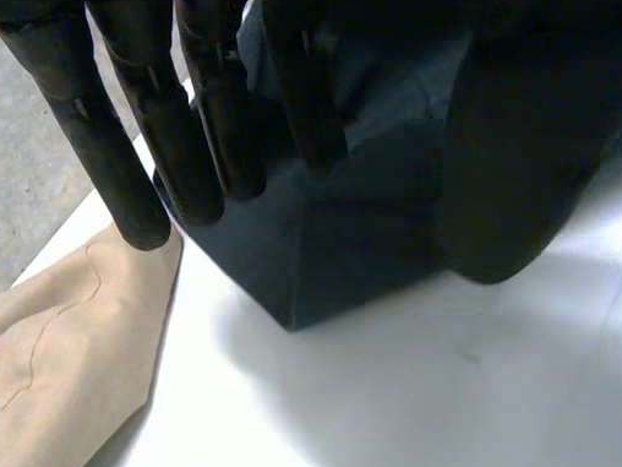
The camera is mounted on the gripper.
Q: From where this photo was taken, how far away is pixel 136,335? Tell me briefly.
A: Looks like 191mm.
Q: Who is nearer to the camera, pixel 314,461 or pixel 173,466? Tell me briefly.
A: Pixel 314,461 is closer to the camera.
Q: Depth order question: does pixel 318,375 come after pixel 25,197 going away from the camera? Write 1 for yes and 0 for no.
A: 0
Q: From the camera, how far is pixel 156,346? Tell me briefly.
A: The depth is 197mm.
